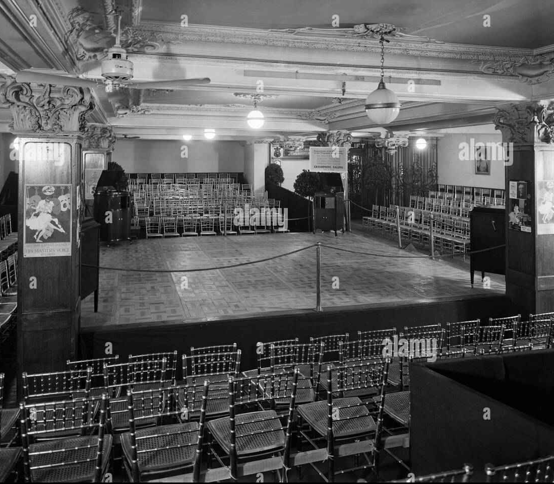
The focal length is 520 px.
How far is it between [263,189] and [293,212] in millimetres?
3148

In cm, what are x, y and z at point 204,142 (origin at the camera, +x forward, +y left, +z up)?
(2037, 288, 394)

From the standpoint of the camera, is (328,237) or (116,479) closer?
(116,479)

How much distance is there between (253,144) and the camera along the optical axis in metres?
18.3

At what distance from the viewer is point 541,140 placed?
7.62 metres

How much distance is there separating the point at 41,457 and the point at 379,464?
8.09ft

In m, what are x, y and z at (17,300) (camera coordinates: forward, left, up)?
(5.89, 3.02, -0.68)

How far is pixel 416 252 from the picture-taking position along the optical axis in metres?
11.4

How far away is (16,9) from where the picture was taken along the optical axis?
10.7 ft

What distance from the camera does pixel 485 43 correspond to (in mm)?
6268

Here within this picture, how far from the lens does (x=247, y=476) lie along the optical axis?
11.4 feet

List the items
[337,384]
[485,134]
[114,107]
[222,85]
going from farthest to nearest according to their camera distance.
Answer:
[485,134], [114,107], [222,85], [337,384]

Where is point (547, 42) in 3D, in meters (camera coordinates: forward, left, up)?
(6.20, -3.20, 2.37)

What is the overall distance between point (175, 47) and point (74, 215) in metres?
2.18

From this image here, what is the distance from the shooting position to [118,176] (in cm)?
1321

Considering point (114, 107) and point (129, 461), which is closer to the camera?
point (129, 461)

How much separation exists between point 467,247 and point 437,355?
6872 mm

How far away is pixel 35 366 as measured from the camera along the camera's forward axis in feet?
18.4

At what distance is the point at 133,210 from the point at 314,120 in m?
5.62

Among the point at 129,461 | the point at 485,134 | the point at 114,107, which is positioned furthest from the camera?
the point at 485,134

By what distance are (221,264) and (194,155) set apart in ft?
37.5

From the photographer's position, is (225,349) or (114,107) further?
(114,107)

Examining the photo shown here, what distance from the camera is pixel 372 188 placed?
19.8 m
